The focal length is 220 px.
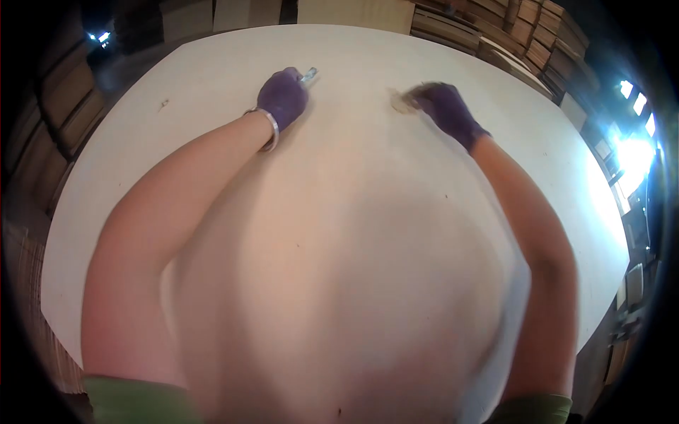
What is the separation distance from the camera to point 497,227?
0.25 meters

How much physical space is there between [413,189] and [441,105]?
0.14 meters

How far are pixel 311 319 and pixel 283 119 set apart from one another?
0.23m

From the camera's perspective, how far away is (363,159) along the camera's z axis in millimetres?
286

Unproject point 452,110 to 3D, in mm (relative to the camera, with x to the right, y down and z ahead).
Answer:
(174, -139, 259)

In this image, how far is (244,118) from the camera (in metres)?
0.21

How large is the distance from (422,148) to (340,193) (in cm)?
15.8

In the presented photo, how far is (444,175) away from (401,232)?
0.12m

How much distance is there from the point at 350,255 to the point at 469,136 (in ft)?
0.74

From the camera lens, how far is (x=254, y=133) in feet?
0.72

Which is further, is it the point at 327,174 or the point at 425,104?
the point at 425,104

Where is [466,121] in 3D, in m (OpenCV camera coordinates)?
(0.187, -0.119, 0.247)

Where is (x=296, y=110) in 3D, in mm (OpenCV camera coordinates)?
(-49, -127, 268)

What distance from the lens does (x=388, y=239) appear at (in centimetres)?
22.9

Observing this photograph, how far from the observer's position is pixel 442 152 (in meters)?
0.31

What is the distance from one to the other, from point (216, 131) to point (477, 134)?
0.32m

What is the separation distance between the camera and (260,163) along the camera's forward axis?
26.7cm

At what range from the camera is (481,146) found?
23.8 centimetres

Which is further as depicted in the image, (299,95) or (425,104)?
(425,104)

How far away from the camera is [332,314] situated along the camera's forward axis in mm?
190
